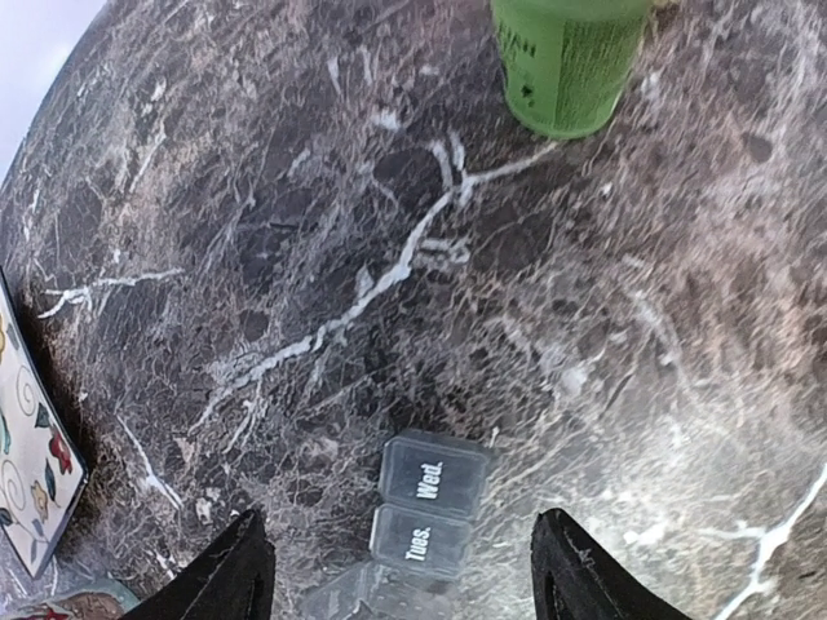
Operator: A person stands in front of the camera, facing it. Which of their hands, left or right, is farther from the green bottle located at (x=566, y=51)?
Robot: Right.
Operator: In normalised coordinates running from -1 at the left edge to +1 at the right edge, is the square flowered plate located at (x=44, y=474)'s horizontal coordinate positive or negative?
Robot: Negative.
